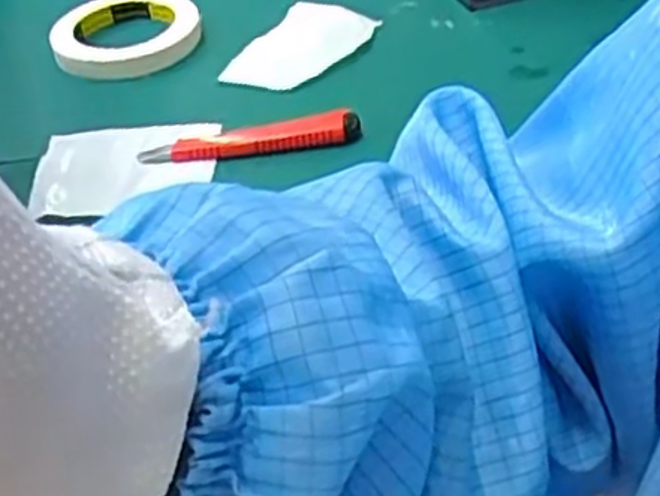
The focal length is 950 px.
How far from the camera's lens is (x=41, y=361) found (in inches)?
5.48

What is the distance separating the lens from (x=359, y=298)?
0.605ft

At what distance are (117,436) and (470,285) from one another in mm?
136

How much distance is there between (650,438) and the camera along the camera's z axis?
0.281m

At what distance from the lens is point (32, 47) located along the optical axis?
32.51 inches

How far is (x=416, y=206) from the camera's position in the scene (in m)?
0.274

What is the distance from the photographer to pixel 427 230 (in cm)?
27.3

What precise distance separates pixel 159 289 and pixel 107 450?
29mm

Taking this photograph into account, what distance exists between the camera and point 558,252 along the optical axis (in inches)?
10.23

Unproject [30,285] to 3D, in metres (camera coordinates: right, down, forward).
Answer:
(-0.044, 0.006, 0.137)

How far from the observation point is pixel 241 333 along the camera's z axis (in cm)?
17.8

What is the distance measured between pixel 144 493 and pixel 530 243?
143 mm

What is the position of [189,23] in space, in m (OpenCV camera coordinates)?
(-0.102, -0.160, 0.673)

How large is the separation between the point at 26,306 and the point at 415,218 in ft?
0.509

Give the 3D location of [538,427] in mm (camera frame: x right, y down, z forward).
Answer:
(57, 49, 263)

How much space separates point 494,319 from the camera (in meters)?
0.265
